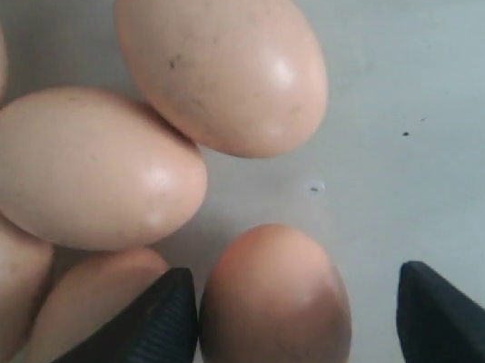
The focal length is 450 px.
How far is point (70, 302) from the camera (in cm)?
10.9
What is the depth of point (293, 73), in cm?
10.2
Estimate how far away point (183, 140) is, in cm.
11.7
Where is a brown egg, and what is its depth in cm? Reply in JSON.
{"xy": [275, 316], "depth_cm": 10.2}
